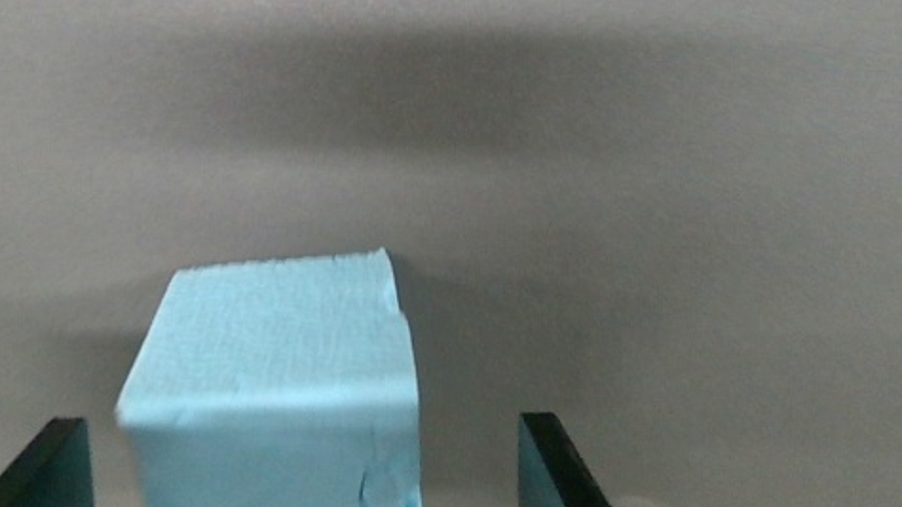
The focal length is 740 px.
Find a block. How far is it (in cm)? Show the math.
Location: (268, 409)
Edge pixels: (137, 458), (417, 435)
Apparent size = √((417 - 137)² + (458 - 435)²) = 281 px
Real size ≈ 5.1 cm
Depth = focal length × real size / apparent size = 740 × 5.1 / 281 = 13.4 cm
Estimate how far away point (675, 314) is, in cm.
19.0
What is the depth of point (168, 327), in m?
0.159
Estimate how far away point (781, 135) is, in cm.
17.7
